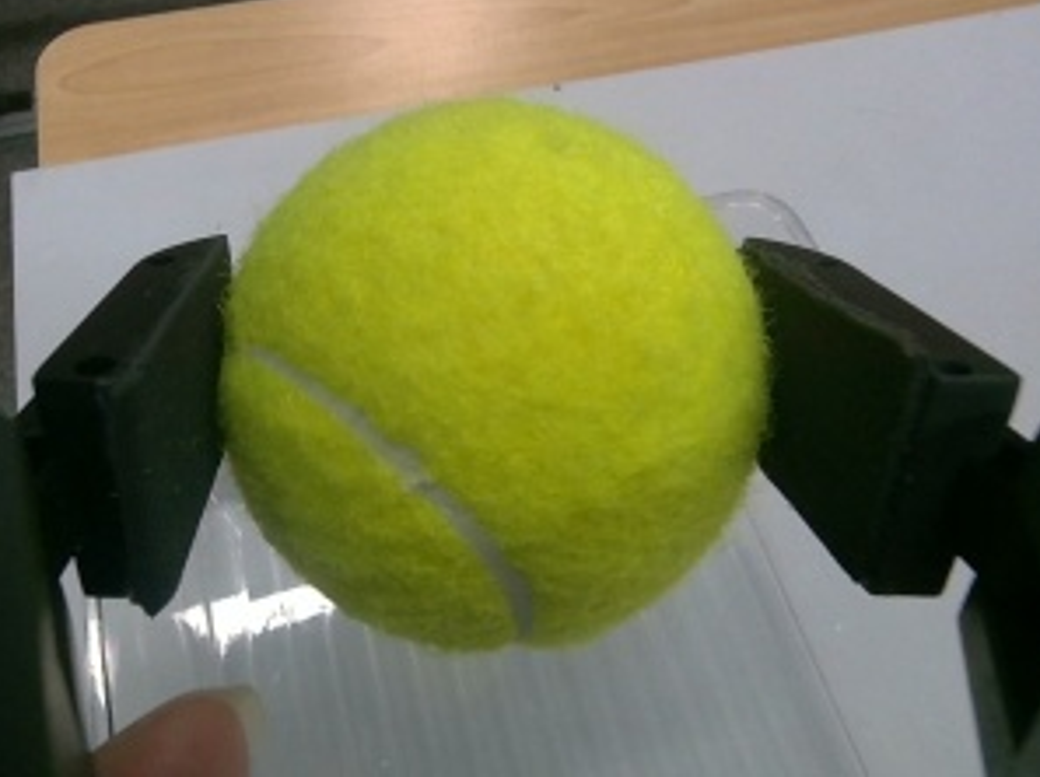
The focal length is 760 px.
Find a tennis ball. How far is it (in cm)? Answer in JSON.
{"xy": [491, 362], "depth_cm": 7.9}
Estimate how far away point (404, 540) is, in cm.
8.4
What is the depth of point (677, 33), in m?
0.34
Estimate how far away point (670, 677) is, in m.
0.20
